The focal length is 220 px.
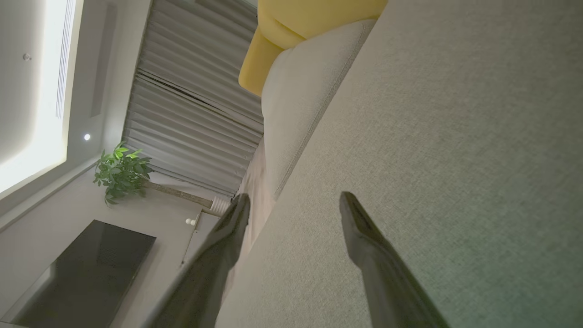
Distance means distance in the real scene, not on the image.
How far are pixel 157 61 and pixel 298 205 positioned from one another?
12.927ft

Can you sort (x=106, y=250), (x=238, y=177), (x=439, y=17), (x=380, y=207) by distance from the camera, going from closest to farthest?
(x=380, y=207), (x=439, y=17), (x=106, y=250), (x=238, y=177)

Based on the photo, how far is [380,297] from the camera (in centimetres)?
6.3

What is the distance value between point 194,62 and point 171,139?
1.298m

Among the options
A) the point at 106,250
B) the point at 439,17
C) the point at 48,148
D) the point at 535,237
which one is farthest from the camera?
the point at 48,148

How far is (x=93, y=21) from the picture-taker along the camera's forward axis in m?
2.518

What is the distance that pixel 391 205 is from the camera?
0.178m

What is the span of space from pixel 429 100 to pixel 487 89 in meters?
0.043

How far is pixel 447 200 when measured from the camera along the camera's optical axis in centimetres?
14.1

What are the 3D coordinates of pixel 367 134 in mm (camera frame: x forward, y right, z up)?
(240, 81, 51)

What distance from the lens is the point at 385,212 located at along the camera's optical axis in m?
0.181

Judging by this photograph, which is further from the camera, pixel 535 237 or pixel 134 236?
pixel 134 236

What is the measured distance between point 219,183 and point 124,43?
248.9cm

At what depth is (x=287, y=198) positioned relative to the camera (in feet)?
1.298

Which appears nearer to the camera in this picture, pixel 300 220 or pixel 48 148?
pixel 300 220

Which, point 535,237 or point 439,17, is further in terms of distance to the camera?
point 439,17

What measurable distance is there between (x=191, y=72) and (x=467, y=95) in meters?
3.911

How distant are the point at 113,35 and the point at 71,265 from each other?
2944 millimetres

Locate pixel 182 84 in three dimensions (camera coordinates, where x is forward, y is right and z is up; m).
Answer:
(3.404, -1.675, 1.489)

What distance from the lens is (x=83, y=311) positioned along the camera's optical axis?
6.020 feet

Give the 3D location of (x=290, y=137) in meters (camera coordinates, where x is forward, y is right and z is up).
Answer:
(0.653, -0.004, 0.130)

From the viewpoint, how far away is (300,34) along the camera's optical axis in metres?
1.349

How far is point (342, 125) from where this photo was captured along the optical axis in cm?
30.3
